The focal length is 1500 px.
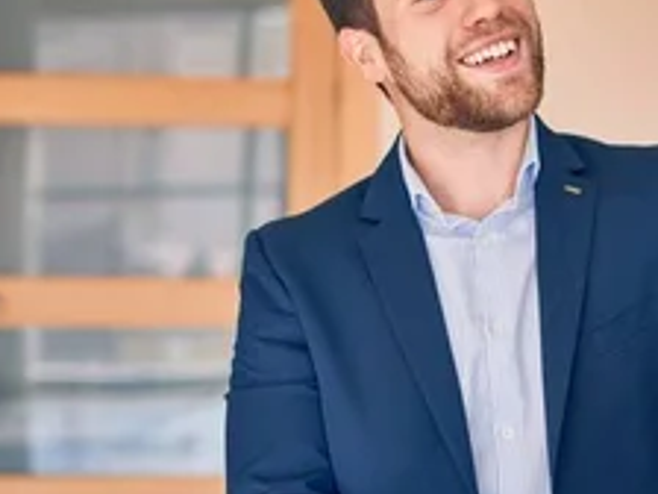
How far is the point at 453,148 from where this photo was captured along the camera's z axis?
5.02 feet

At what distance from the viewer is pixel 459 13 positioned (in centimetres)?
155

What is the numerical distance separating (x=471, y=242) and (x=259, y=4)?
98.9 inches

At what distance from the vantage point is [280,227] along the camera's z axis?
152 centimetres

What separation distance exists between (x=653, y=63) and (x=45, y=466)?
1898mm

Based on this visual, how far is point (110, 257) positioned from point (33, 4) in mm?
664

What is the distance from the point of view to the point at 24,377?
405 cm

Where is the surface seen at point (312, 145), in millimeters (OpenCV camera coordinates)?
(-38, -258, 3885)

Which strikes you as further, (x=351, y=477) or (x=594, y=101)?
(x=594, y=101)

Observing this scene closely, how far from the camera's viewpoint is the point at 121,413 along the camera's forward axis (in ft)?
13.2

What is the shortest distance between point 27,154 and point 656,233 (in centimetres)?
278

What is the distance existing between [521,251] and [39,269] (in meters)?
2.70

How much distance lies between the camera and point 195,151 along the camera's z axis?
13.0ft

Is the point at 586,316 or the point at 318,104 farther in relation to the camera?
the point at 318,104

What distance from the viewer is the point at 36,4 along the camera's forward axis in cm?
396

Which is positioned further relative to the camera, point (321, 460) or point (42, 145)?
point (42, 145)

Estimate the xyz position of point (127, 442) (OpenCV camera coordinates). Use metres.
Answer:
(-0.52, 0.52, 4.04)

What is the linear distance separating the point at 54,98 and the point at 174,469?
1.00 metres

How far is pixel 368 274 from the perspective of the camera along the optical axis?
146cm

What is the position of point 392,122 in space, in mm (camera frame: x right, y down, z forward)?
(161, -316, 3825)

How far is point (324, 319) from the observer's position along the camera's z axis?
1.44 metres
